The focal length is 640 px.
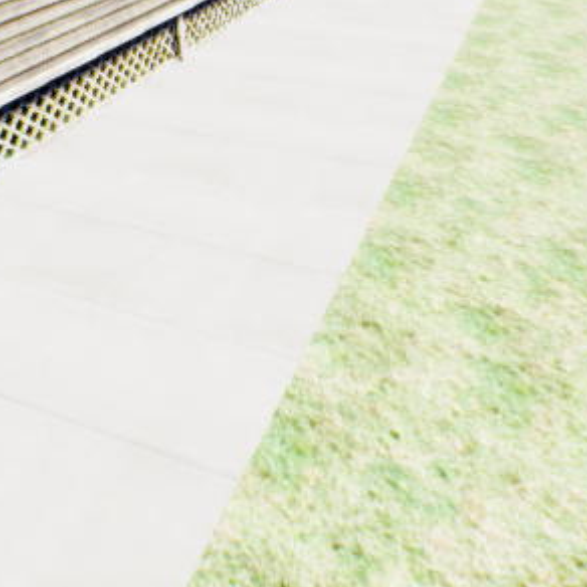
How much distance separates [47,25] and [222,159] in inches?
121

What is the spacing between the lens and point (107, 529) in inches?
189

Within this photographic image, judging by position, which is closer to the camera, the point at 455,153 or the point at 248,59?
the point at 455,153

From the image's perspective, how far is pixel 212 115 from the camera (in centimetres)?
995

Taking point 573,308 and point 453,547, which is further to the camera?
point 573,308

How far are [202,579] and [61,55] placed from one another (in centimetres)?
728

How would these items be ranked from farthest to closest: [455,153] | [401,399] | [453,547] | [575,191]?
1. [455,153]
2. [575,191]
3. [401,399]
4. [453,547]

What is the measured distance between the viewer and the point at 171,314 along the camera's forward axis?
6427mm

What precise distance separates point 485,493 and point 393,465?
672mm

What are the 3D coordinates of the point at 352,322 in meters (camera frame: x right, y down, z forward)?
(0.57, 0.23, 6.33)

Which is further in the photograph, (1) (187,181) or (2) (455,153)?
(2) (455,153)

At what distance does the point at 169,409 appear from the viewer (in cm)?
557

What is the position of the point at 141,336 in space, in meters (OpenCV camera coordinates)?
(-1.42, 0.35, 6.20)

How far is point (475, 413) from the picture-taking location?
551 cm

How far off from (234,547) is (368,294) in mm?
2798

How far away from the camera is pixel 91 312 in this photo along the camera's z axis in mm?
6459

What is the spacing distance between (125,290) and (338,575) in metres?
3.46

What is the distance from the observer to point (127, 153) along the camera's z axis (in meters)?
8.98

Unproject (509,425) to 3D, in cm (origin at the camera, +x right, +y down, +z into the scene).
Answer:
(172, 99, 542)

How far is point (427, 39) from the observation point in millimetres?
12784

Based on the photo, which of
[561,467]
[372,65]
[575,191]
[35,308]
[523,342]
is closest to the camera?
[561,467]

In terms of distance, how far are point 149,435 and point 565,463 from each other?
3182 millimetres

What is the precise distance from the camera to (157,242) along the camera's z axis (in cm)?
734
